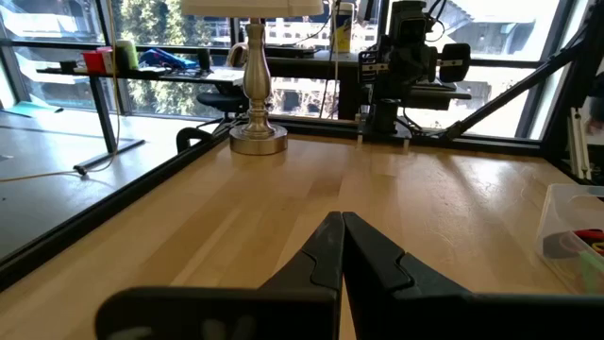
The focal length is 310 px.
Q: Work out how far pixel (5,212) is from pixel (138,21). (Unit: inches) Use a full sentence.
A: The distance from pixel (5,212) to pixel (138,21) is 80.0 inches.
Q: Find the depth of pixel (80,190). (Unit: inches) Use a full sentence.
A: From the viewpoint of this photo, pixel (80,190) is 90.5 inches away.
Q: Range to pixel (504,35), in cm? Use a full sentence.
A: From the lens, pixel (504,35) is about 225.8 centimeters away.
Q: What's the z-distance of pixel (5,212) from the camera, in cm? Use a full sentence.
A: The estimated depth of pixel (5,212) from the camera is 198.1 centimeters.
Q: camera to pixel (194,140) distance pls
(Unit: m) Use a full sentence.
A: From the viewpoint of this photo, pixel (194,140) is 0.666 meters away.
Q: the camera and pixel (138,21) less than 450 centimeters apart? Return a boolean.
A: true
